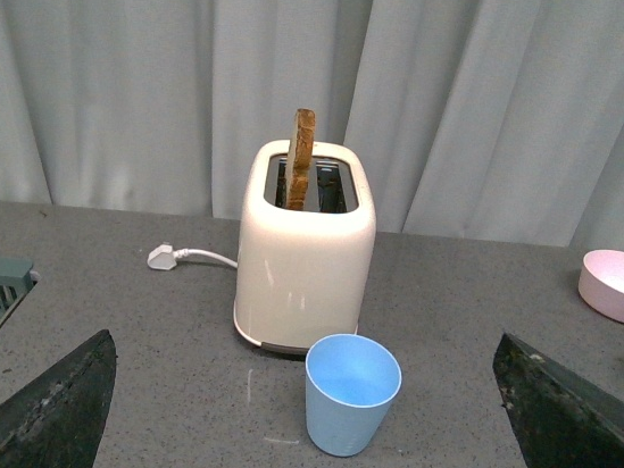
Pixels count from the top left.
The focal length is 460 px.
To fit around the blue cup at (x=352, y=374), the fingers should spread 7.2 cm.
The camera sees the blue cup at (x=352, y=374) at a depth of 41.5 cm.
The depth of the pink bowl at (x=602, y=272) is 62.9 cm.
